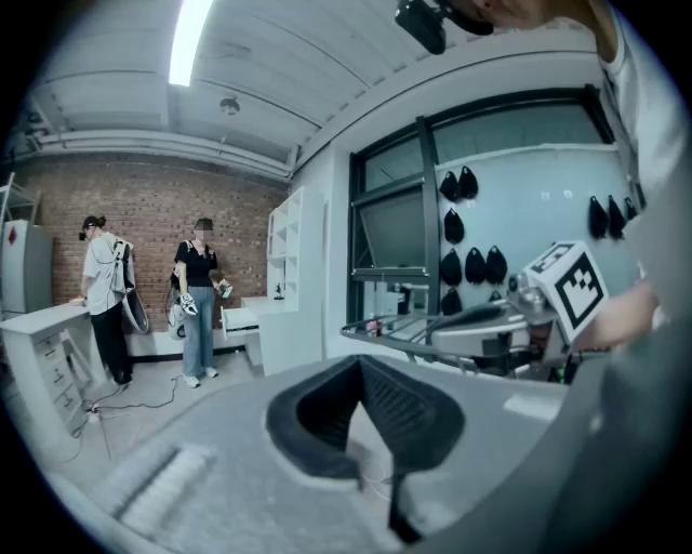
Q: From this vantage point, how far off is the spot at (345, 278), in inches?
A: Roughly 69.0 inches
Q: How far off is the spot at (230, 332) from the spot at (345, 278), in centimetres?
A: Roughly 117.3 centimetres
